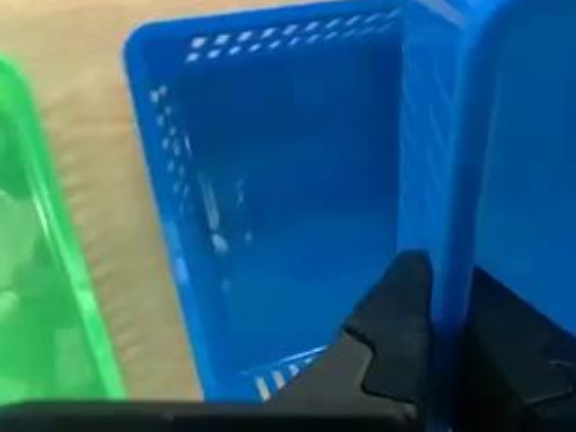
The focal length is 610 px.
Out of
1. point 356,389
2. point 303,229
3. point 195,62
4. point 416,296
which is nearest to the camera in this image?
point 356,389

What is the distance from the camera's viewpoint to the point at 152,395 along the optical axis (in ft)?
0.82

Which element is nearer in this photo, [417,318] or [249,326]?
[417,318]

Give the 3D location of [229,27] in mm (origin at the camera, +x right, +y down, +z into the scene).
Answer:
(-15, -51, 166)

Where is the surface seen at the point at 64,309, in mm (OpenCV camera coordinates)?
(-77, 33, 232)

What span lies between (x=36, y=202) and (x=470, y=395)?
0.594ft

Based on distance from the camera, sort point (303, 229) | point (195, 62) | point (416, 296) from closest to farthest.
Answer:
1. point (416, 296)
2. point (195, 62)
3. point (303, 229)

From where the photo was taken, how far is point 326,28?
0.643 feet

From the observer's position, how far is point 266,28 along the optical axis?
0.18 m

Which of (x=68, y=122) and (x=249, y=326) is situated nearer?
(x=68, y=122)

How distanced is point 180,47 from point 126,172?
0.06 metres

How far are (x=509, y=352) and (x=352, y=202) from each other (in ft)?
0.59

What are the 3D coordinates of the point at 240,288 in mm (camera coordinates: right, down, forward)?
(-17, 28, 244)

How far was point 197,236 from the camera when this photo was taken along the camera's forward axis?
0.23 m

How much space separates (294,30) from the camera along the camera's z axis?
0.19m

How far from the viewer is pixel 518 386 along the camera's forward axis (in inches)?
2.40

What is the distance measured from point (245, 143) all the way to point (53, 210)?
0.08 metres

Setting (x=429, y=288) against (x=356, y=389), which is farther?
(x=429, y=288)

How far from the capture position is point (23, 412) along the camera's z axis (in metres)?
0.04

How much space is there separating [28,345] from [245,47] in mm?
129

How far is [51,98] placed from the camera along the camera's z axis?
0.21 m

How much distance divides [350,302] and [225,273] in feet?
0.18

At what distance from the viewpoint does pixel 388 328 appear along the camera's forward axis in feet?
0.24
